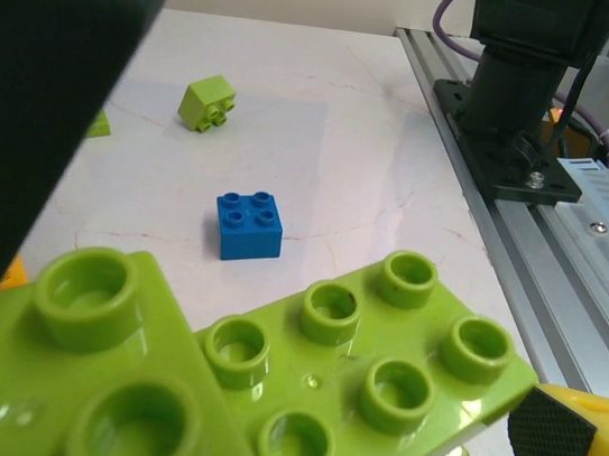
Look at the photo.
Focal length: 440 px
point (x=350, y=140) z distance from camera = 35.0 cm
farther one between point (x=409, y=448) and point (x=172, y=103) = point (x=172, y=103)
less depth (point (x=405, y=372) vs point (x=421, y=187)) = point (x=405, y=372)
farther of point (x=213, y=132) and point (x=225, y=206) = point (x=213, y=132)
Euclidean point (x=409, y=448)–point (x=172, y=103) = 35.2 cm
point (x=421, y=187) distance from point (x=350, y=140) = 7.3 cm
